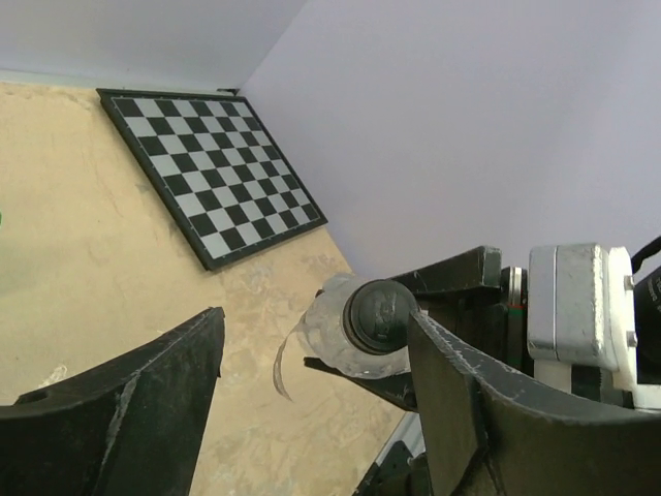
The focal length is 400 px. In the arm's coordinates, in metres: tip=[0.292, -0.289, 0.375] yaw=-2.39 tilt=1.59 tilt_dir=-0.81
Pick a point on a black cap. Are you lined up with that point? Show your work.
Black cap: at (375, 317)
Spot straight below the gripper: (56, 494)
Offset right in the picture ≈ 0.023 m
Offset up in the picture ≈ 0.006 m
Picture right, in the arm's axes = (cos(yaw), sin(yaw)) = (cos(-2.39), sin(-2.39)) = (-0.731, -0.683)
Picture up, in the arm's axes = (-sin(yaw), cos(yaw)) = (0.683, -0.731)
Move = offset right · picture right + offset up · picture up = 0.023 · (-0.731, -0.683) + 0.006 · (0.683, -0.731) = (-0.013, -0.020) m
Goal = tip + move = (0.292, -0.289) + (-0.013, -0.020) = (0.279, -0.309) m
Distance to move = √((-0.013)² + (-0.020)²) = 0.024 m
Lined up (within 0.02 m)? 0.024 ≥ 0.02, so no
